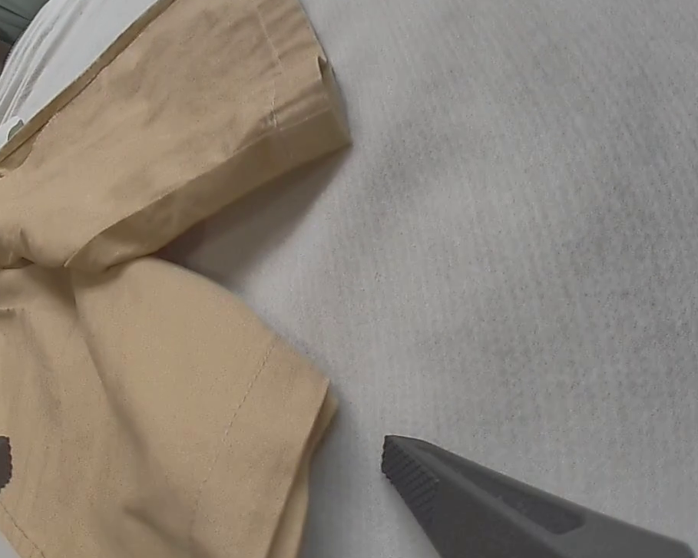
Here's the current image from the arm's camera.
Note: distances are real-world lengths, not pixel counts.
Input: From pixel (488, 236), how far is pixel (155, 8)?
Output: Approximately 313 mm.
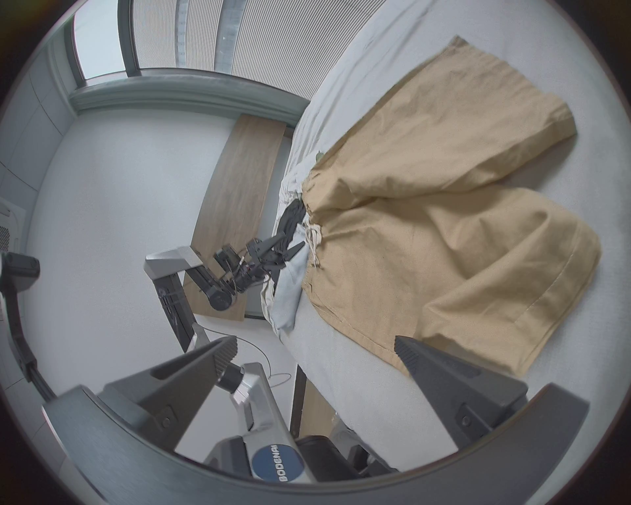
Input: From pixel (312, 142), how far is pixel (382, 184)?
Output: Approximately 591 mm.
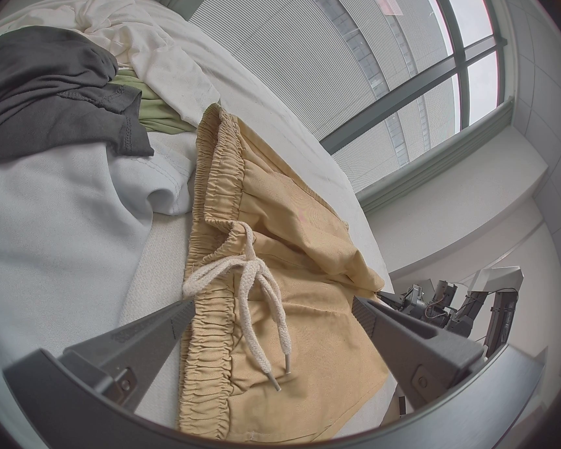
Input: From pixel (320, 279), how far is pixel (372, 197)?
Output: Approximately 1880 mm.
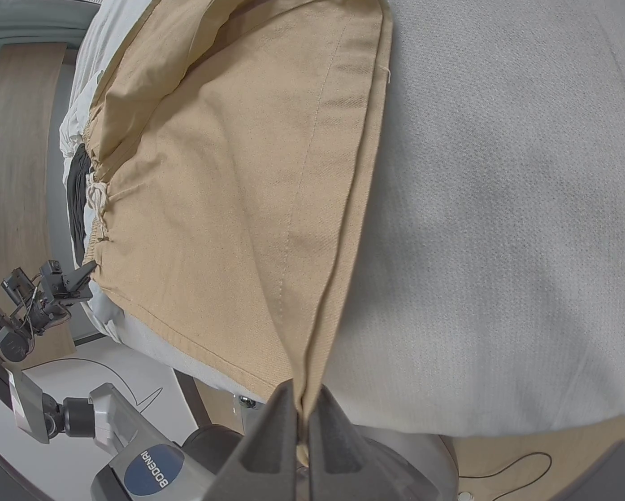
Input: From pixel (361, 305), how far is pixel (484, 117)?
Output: Approximately 118 mm.
